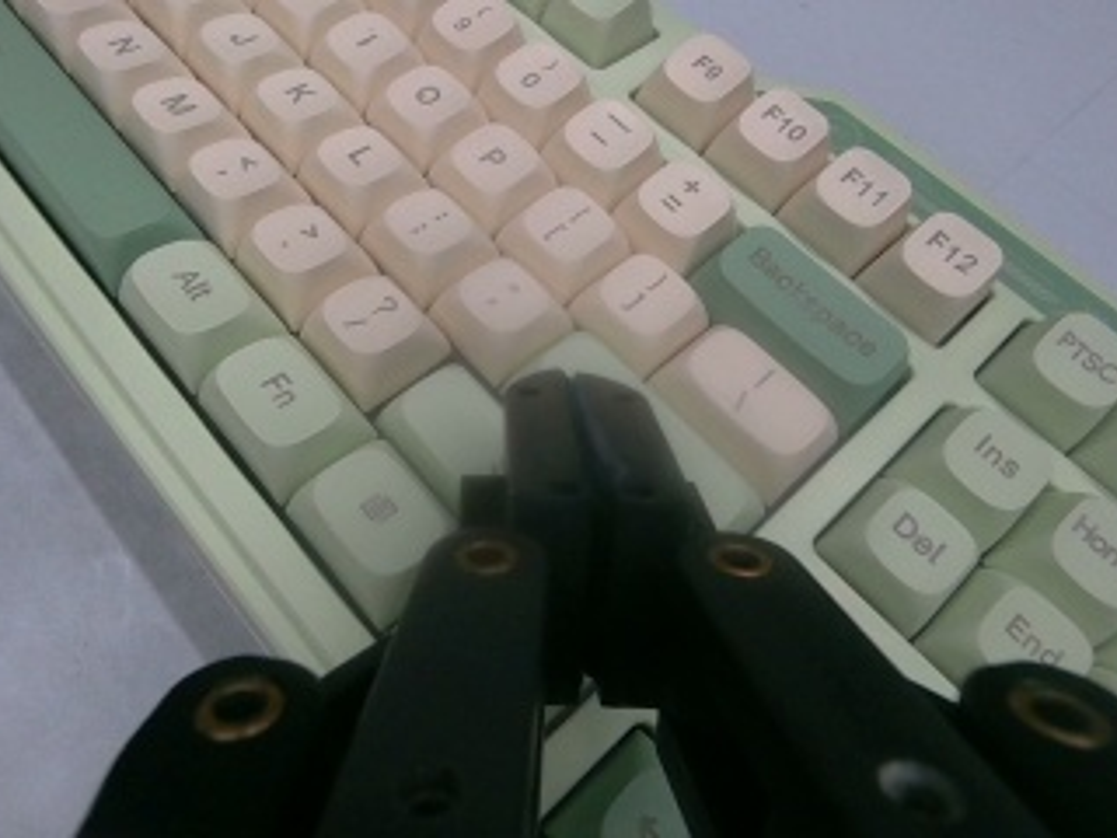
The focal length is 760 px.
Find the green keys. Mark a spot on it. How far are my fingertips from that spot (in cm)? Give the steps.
Where the fingertips would meet: at (564, 463), depth: about 11.2 cm
Green keys: at (455, 424), depth: about 11.0 cm
Forward = object depth - fingertip depth = 11.0 - 11.2 = -0.2 cm
Right of the fingertips: about -1.6 cm
Down from the fingertips: about -0.6 cm
Distance = sqrt(forward^2 + right^2 + down^2) = sqrt((-0.2)^2 + (-1.6)^2 + (-0.6)^2) = 1.7 cm
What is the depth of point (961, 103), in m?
0.219
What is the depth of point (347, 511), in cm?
10.2
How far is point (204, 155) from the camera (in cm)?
12.8
